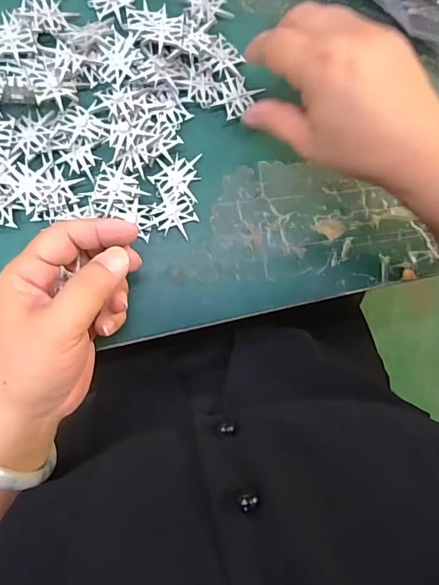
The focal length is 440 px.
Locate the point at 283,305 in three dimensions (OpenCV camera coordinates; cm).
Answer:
(4.5, 0.9, 31.7)

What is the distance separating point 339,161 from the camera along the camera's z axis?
0.247 meters

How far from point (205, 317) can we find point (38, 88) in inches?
7.35

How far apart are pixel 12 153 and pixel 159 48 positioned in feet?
0.402

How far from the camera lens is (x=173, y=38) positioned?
298mm

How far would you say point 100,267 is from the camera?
219 mm

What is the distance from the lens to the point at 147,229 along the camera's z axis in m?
0.299

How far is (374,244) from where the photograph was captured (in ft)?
1.082

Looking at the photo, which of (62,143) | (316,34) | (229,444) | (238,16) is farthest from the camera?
(238,16)

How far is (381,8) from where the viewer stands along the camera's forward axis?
334 mm

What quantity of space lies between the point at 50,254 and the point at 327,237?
0.194 metres

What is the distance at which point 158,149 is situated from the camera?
0.296 metres

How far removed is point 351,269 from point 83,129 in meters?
0.212

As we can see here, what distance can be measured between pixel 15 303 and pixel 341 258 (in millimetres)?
223

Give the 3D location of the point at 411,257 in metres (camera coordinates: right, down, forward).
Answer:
(0.140, -0.026, 0.334)

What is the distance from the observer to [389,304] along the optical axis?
110.1cm

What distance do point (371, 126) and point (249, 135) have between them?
0.106 m

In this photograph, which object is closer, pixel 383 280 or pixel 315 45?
pixel 315 45

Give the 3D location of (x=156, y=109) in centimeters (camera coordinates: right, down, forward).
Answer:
(-4.4, -12.7, 30.3)

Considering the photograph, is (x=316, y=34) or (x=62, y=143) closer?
(x=316, y=34)

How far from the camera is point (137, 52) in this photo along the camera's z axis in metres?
0.296

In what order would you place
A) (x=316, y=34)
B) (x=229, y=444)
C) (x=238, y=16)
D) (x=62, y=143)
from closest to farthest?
1. (x=229, y=444)
2. (x=316, y=34)
3. (x=62, y=143)
4. (x=238, y=16)

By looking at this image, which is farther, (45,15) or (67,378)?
(45,15)
